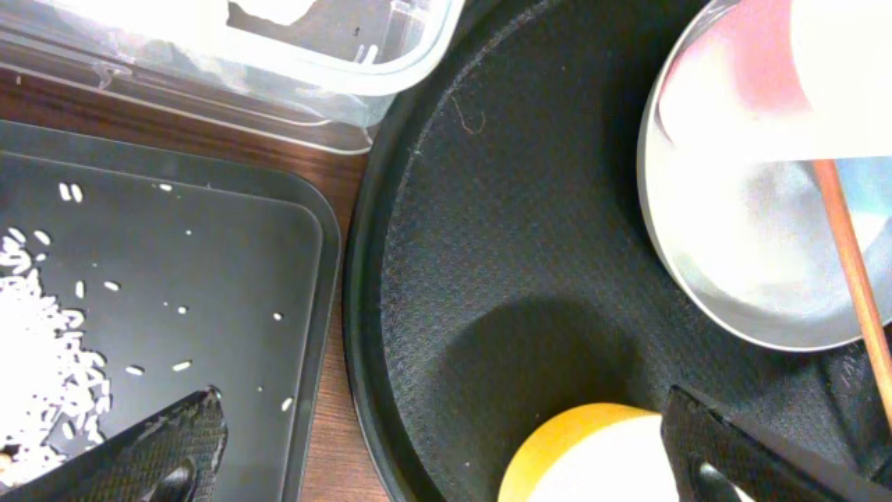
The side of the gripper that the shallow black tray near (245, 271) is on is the left.
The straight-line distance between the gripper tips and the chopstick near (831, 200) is 22.5 cm.
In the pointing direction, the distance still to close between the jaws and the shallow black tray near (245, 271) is 9.8 cm.
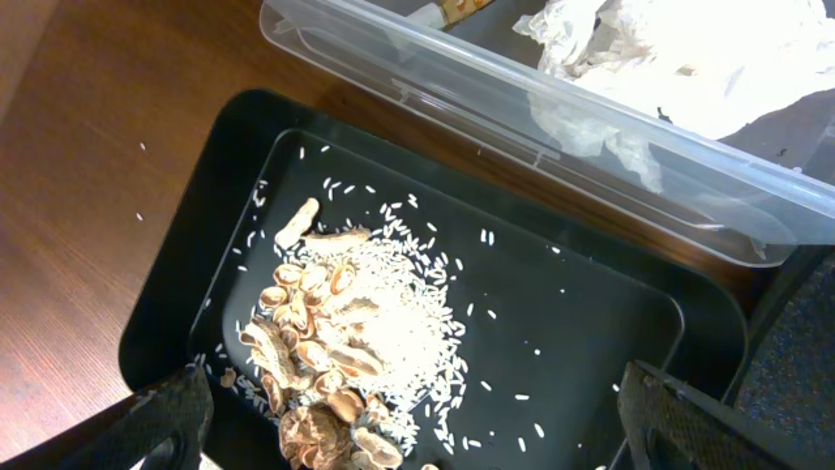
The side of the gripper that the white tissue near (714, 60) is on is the right.
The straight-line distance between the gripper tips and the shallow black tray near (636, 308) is 14.5 cm.
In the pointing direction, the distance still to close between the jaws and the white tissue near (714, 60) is 12.1 cm.
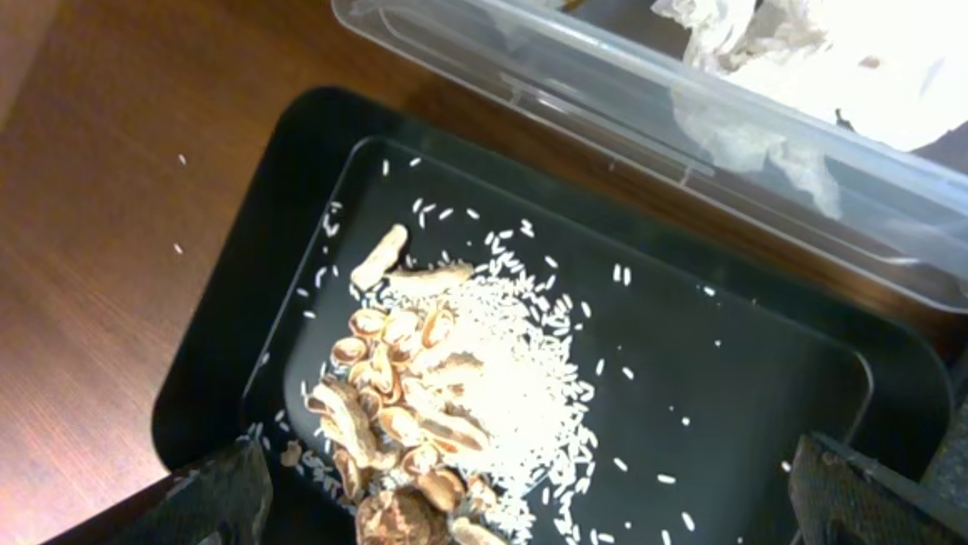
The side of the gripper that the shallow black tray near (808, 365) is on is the right.
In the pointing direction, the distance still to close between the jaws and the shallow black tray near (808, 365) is 9.3 cm.
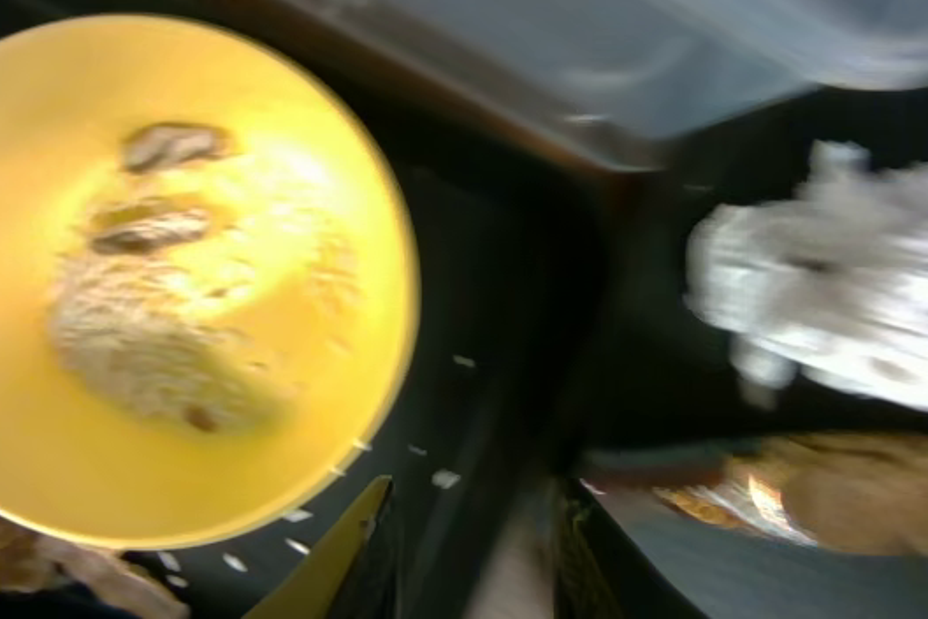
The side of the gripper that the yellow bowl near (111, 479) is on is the left.
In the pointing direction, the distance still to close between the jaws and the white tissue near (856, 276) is 7.0 cm.
